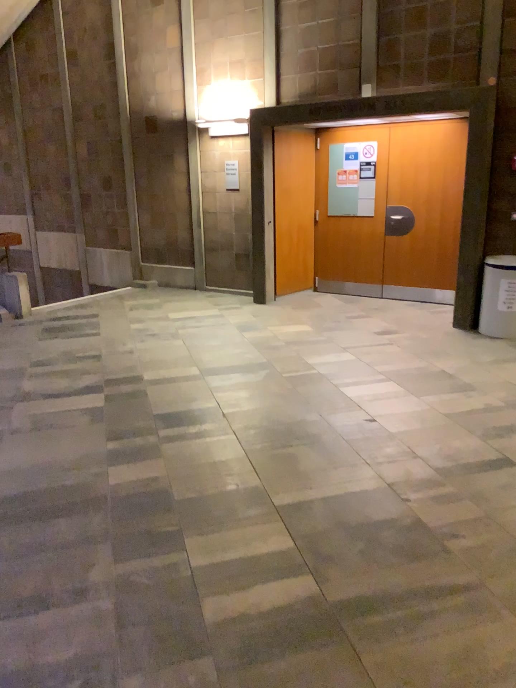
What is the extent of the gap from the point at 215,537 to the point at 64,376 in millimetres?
2508

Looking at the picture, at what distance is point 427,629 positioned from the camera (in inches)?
76.9

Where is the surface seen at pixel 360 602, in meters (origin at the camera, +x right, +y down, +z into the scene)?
(0.38, 0.97, 2.08)

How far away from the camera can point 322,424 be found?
11.7 ft

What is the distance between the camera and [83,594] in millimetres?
2143

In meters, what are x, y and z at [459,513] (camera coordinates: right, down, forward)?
(0.92, 0.81, 2.60)

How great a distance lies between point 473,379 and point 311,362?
1252mm

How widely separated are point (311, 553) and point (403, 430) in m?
1.34

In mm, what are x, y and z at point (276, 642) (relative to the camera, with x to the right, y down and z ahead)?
(67, 1021, 1906)

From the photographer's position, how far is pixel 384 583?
2178 mm

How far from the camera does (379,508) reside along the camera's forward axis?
267 cm

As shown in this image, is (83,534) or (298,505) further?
(298,505)

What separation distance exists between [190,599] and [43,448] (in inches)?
63.3

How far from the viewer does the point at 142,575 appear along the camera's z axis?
88.1 inches

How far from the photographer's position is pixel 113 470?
9.98ft

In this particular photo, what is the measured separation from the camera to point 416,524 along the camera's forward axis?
2.54m

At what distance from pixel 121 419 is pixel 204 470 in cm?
91

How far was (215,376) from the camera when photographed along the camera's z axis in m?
4.40

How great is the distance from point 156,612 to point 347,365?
294 cm
